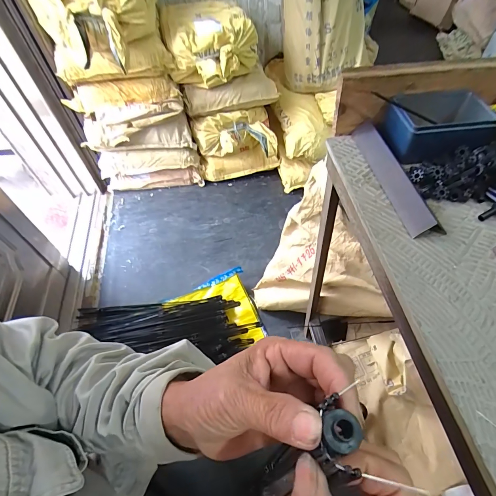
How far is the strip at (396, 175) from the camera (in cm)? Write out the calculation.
Edges: (356, 128), (427, 232)
Physical span ≈ 18.7 cm
Span in pixels = √((427 - 356)² + (232 - 128)²) = 126 px
Focal length ≈ 310 px
Distance = focal length × physical span / span in pixels = 310 × 18.7 / 126 = 46.0 cm
